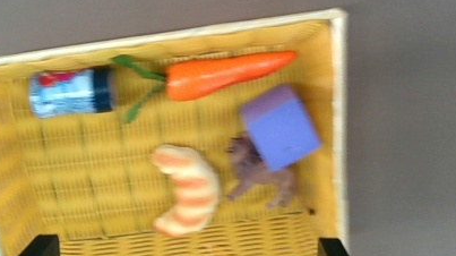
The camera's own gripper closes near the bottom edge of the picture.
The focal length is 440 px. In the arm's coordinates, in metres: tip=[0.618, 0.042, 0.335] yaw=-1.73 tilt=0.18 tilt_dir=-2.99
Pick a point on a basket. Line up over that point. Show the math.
Basket: pixel (75, 177)
Spot straight below the gripper: (192, 61)
Error right in the image ≈ -0.143 m
Error up in the image ≈ -0.142 m
Image right, in the arm's axes = (cos(yaw), sin(yaw)) = (cos(-1.73), sin(-1.73)) = (-0.159, -0.987)
Image up, in the arm's axes = (-sin(yaw), cos(yaw)) = (0.987, -0.159)
Move = error right * image right + error up * image up = -0.143 * (-0.159, -0.987) + (-0.142) * (0.987, -0.159) = (-0.117, 0.164) m
Goal = tip + move = (0.618, 0.042) + (-0.117, 0.164) = (0.501, 0.206) m
Distance to move = sqrt((-0.117)^2 + 0.164^2) = 0.201 m
Already lined up (within 0.02 m)? 0.201 >= 0.02, so no
